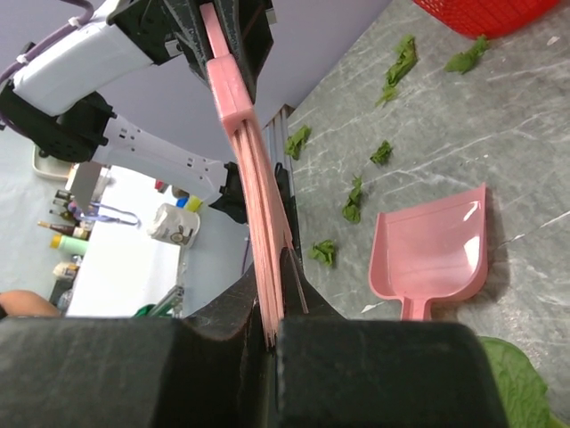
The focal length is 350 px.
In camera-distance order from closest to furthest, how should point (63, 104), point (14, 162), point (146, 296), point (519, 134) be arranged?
point (519, 134) → point (63, 104) → point (146, 296) → point (14, 162)

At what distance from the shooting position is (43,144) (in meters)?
0.453

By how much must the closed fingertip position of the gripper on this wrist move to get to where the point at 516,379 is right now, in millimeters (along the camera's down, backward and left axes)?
(76, -47, -133)

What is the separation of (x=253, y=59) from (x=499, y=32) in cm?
35.5

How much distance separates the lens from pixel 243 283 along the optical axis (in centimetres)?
10.2

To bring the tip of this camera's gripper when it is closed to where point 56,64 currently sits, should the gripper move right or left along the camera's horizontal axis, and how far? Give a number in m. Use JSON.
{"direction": "left", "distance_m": 0.242}

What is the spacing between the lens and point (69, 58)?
357 mm

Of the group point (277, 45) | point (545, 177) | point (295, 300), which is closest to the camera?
point (295, 300)

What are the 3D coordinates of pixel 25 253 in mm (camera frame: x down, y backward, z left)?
(288, -2399, 1844)

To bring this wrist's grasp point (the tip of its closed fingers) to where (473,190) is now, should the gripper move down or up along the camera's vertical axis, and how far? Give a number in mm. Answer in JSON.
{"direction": "up", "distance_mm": 42}

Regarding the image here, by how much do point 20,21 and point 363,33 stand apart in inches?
25.82

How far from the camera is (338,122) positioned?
2.107 ft

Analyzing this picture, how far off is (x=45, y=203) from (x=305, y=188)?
8.671 feet

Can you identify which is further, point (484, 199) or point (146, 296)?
point (146, 296)

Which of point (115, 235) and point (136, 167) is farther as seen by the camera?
point (115, 235)

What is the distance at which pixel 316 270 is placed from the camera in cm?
55.7

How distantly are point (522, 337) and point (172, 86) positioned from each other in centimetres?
77.0

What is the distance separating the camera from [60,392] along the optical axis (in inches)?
1.17

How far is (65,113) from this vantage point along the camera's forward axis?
17.59 inches

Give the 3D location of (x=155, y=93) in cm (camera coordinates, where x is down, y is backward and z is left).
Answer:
(-26.7, -78.3, 30.7)

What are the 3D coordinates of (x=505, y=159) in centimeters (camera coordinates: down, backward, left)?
(-5.6, -36.7, -22.6)

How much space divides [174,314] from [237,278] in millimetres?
343

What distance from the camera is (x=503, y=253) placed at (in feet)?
1.111

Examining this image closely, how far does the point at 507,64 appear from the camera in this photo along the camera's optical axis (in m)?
0.402

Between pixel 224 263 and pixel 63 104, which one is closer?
pixel 63 104

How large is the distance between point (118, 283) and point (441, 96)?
1.287 m

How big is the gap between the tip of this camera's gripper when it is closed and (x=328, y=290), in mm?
390
